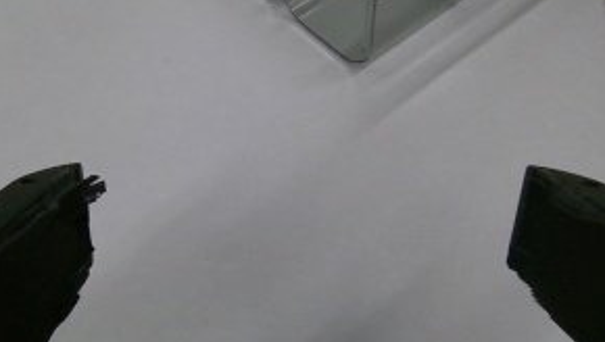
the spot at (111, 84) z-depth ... 8.4 inches
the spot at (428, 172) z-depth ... 7.1 inches
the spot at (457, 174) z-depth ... 7.1 inches
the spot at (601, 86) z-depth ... 7.7 inches
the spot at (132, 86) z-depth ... 8.4 inches
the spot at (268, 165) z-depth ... 7.3 inches
